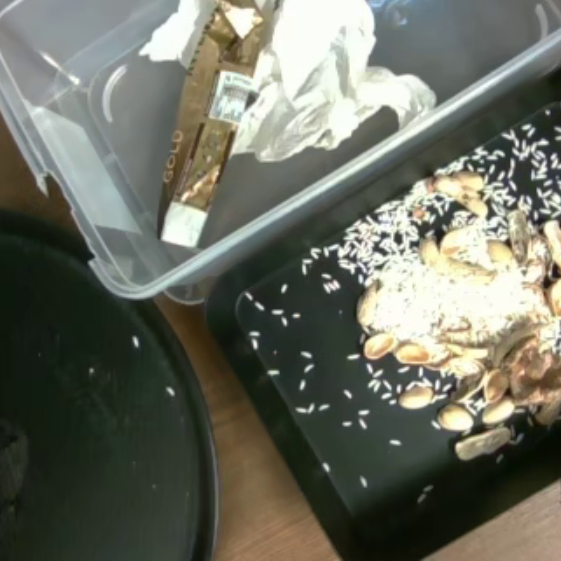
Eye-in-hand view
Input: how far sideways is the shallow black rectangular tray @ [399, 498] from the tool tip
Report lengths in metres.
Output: Maybe 0.063 metres right.
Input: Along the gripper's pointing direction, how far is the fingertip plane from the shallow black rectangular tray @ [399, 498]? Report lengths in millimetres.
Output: The shallow black rectangular tray @ [399, 498] is 173 millimetres ahead.
